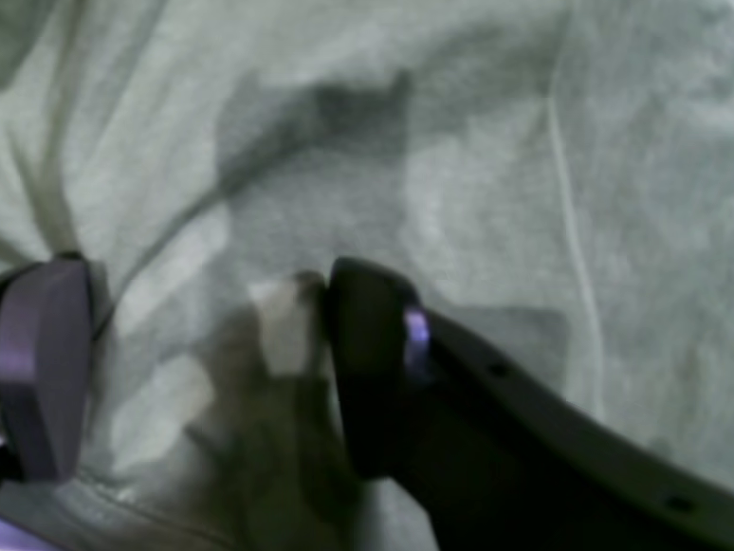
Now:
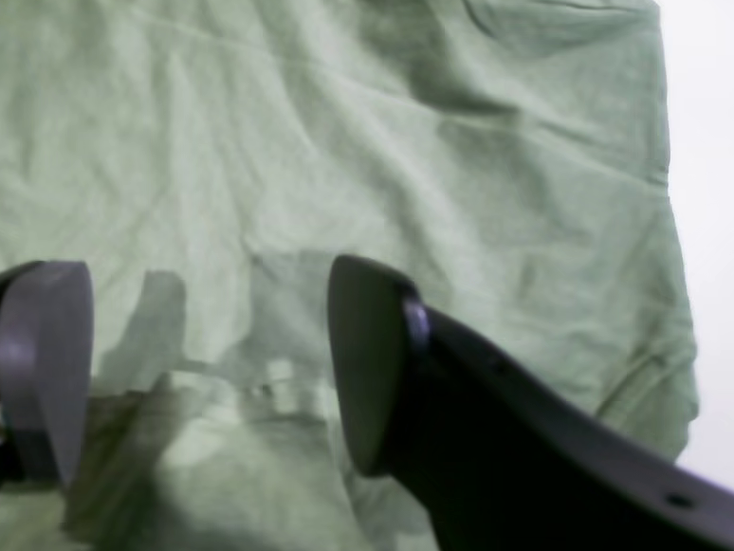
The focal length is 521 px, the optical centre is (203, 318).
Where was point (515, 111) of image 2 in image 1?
out of view
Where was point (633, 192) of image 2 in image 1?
out of view
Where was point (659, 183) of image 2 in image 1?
out of view
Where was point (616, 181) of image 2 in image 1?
out of view
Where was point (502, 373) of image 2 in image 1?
on the gripper
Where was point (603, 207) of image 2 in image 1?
out of view
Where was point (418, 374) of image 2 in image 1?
on the gripper
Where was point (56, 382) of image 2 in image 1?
on the gripper
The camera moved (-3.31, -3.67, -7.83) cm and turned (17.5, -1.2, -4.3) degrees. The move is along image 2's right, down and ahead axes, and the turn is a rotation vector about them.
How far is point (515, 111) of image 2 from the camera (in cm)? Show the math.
Match in image 1: out of view, so can't triangulate
Depth: about 21.9 cm
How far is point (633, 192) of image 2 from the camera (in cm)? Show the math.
Match in image 1: out of view, so can't triangulate
Depth: about 21.7 cm
